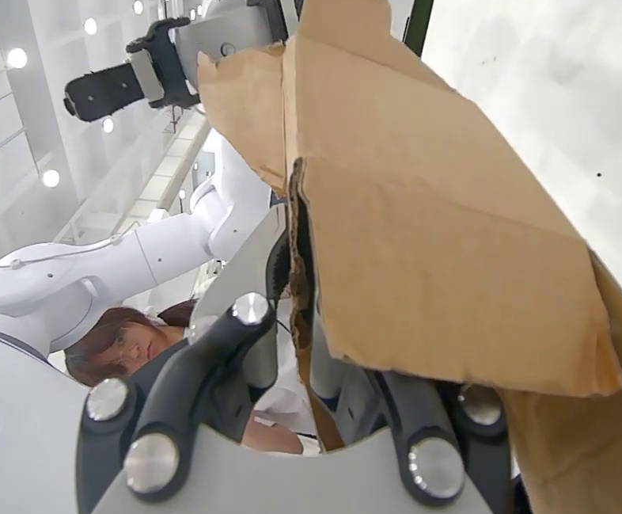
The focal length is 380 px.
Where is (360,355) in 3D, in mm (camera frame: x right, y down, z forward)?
(9, 18, 73)

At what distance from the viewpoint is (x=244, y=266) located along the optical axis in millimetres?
100

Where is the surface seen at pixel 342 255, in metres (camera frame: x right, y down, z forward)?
(0.006, 0.000, 0.076)

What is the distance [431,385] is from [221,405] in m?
0.041

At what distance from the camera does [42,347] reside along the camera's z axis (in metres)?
0.472

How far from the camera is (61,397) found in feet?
1.233

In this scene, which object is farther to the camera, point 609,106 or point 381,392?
point 609,106

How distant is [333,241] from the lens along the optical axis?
3.00 inches

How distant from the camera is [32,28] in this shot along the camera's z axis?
378.9cm

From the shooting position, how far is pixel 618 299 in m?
0.086

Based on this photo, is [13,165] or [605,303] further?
[13,165]

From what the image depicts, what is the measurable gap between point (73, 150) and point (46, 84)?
0.904m

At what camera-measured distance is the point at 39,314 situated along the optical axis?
0.473 metres

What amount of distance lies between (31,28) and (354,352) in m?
5.527

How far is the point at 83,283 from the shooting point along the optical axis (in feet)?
1.653

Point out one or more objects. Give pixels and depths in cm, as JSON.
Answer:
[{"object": "cardboard panel", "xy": [433, 214], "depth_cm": 8.4}]

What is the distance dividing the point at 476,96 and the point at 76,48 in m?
5.816

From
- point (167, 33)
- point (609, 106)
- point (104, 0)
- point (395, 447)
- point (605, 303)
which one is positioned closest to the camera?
point (395, 447)
